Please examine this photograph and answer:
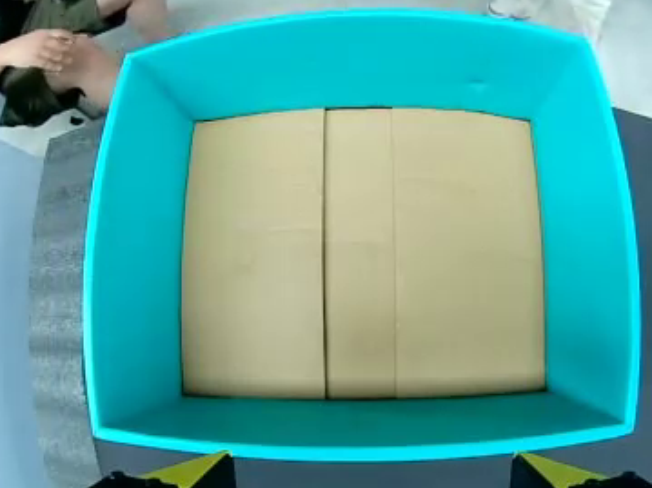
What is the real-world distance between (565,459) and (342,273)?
0.980 feet

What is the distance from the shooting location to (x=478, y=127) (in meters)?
0.357

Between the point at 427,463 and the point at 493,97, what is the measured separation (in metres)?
0.359

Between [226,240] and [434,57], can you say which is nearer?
[434,57]

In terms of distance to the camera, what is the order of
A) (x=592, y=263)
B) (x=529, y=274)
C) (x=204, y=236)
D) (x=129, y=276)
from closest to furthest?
(x=592, y=263) → (x=129, y=276) → (x=529, y=274) → (x=204, y=236)

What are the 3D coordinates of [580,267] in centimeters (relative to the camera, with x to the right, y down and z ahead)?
(20.0, 1.1, 25.7)

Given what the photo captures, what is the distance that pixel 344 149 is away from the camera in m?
0.368

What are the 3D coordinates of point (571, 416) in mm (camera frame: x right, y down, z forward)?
(170, 115, 207)

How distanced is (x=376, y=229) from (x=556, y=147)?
0.185m

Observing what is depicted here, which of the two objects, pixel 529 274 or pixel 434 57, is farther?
pixel 529 274

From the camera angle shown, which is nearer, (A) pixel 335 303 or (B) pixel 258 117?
(A) pixel 335 303

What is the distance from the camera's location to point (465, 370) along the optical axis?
1.033 feet

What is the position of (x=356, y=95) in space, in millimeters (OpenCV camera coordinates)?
(26, -146, 354)

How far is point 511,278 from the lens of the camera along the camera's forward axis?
32.7cm

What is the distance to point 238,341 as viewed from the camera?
0.344 meters

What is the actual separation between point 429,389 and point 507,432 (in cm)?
12.5

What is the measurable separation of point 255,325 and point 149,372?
0.351 ft

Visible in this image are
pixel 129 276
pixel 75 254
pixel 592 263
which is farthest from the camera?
pixel 75 254

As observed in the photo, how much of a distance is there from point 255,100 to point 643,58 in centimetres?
174.5

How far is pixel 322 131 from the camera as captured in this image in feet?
1.220

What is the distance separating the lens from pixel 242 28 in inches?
10.04

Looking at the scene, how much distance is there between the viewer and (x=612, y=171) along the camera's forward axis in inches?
8.22

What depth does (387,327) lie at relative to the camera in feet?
1.088
